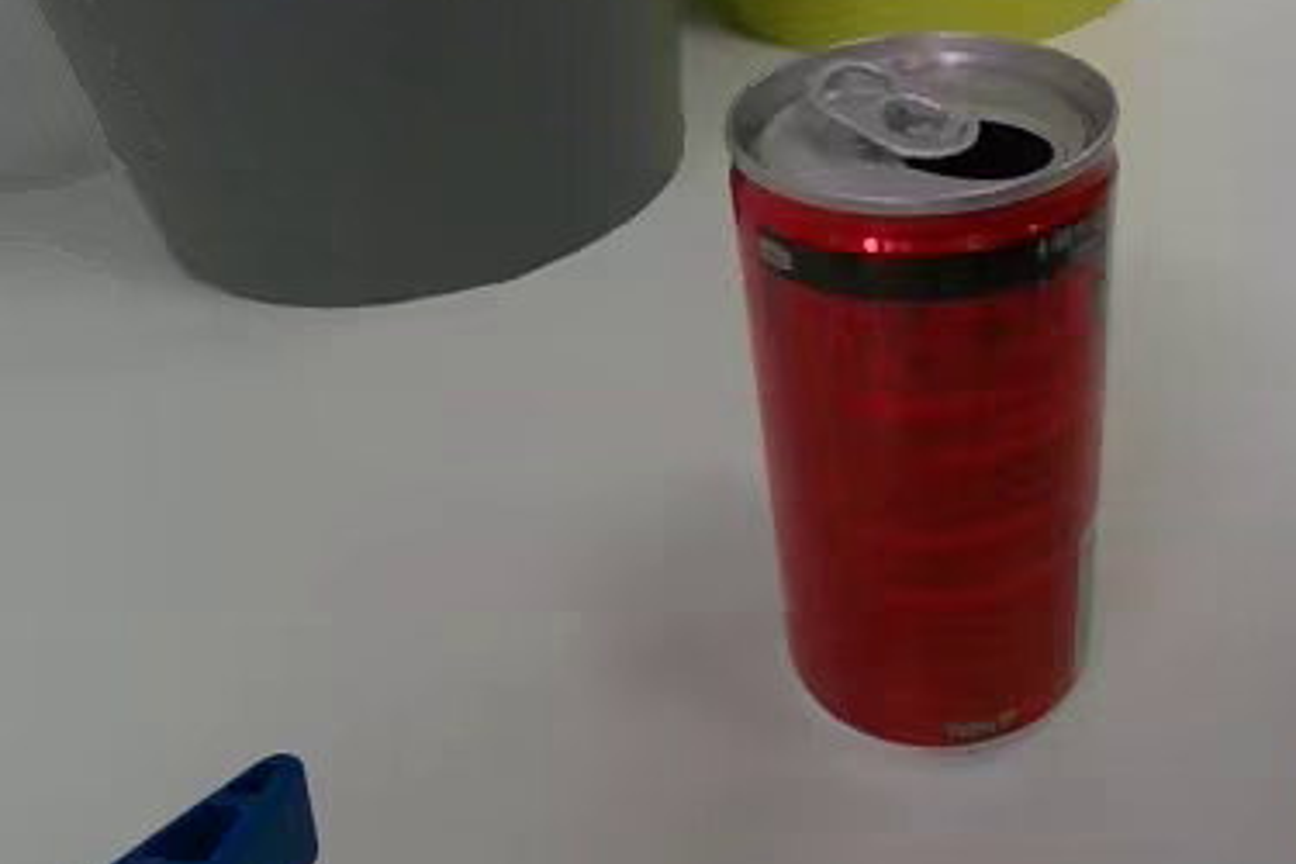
The estimated width of the can at x=924, y=278 is 4.8 centimetres.
Measured along its longest side, the can at x=924, y=278 is about 11.0 centimetres.
